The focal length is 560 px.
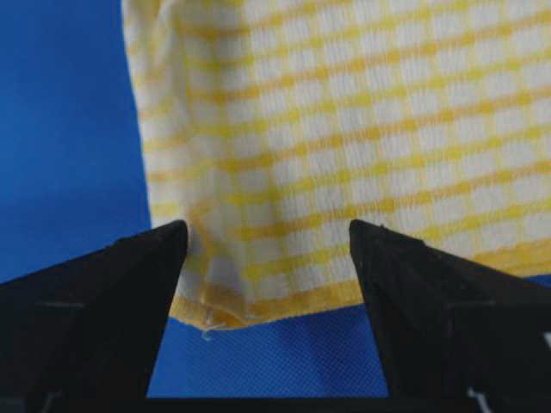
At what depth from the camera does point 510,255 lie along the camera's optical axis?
0.618ft

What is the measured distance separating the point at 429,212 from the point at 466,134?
1.21 inches

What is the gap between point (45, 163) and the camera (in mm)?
238

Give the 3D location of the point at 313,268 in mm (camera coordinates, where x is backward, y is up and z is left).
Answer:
(-197, -19, -15)

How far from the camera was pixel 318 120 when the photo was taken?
20.3 centimetres

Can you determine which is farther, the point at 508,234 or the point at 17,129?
the point at 17,129

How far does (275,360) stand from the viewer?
200 mm

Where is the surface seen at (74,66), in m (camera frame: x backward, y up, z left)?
(-0.245, 0.065, 0.086)

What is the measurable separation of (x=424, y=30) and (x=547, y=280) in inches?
3.89

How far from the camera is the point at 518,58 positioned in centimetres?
19.8

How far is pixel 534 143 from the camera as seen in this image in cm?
19.2

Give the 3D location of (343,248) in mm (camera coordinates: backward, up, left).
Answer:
(-195, -12, -25)

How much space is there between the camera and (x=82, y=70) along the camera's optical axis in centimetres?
24.4

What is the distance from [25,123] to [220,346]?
13.0cm

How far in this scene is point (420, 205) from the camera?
0.193m

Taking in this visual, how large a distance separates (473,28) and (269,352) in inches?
5.44

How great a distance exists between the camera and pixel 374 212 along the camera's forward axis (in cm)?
19.5

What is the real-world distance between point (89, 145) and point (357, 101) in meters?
0.113

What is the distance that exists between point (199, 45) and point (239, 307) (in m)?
0.100
